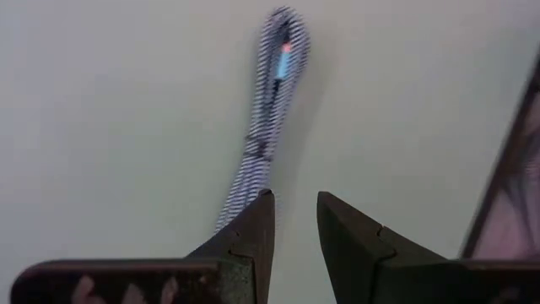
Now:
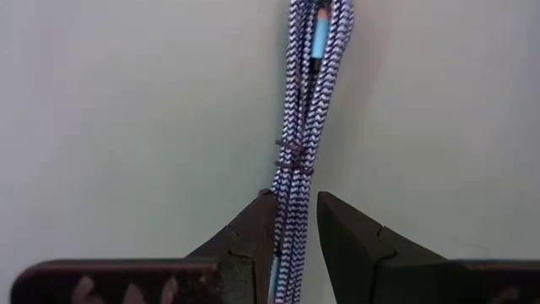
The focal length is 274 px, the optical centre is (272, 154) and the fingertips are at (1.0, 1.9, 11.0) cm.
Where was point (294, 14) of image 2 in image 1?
[264, 47]
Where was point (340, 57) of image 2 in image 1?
[297, 78]
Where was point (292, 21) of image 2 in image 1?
[262, 52]
